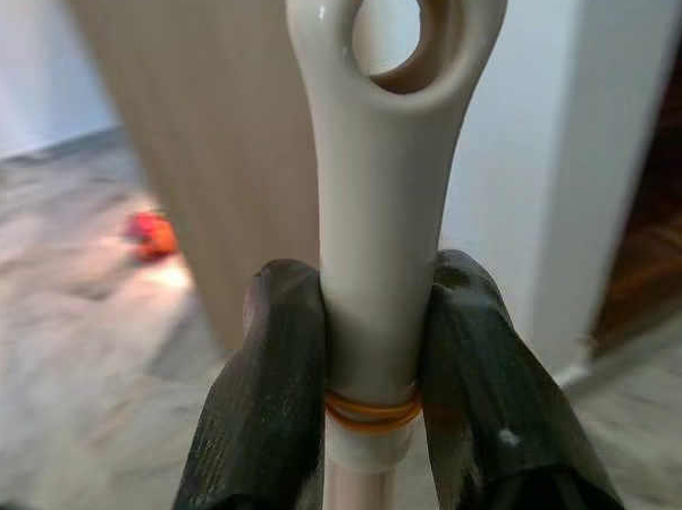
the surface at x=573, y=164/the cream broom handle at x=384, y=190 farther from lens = surface at x=573, y=164
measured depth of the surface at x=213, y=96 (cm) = 79.4
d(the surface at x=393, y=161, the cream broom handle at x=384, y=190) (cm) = 0.5
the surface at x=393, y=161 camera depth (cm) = 6.7
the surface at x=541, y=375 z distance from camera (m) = 0.067
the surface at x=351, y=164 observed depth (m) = 0.070
